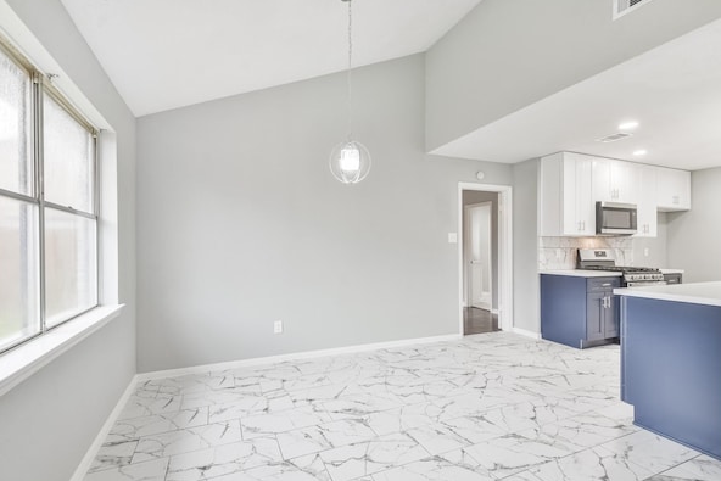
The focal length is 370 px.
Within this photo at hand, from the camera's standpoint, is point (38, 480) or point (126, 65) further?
point (126, 65)

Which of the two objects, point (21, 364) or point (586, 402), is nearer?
point (21, 364)

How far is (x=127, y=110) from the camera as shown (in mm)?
3040

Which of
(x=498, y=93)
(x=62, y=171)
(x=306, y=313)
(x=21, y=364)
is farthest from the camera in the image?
(x=306, y=313)

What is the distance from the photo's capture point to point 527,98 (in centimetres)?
301

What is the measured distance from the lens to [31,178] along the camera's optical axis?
1.70 metres

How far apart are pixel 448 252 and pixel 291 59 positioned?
113 inches

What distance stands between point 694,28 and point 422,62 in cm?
299

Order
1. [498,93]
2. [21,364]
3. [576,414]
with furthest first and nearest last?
[498,93] → [576,414] → [21,364]

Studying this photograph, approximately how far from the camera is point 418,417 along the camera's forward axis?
261cm

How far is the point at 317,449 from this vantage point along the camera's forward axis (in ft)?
7.21

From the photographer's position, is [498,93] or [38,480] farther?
[498,93]

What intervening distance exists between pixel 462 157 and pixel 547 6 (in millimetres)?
2094

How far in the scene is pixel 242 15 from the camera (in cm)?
233

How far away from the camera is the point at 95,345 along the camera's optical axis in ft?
7.30

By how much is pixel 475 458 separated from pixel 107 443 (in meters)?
2.24

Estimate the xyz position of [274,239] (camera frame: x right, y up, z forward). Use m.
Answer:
(-0.89, 0.01, 3.80)

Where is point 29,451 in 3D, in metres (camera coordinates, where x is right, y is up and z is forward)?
(-1.30, -0.83, 1.44)

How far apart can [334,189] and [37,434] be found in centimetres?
310

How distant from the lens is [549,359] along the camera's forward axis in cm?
388

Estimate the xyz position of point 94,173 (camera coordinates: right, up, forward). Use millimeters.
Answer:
(-1883, 473, 2608)

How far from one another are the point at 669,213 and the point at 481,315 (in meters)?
3.35

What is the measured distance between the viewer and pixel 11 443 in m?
1.31
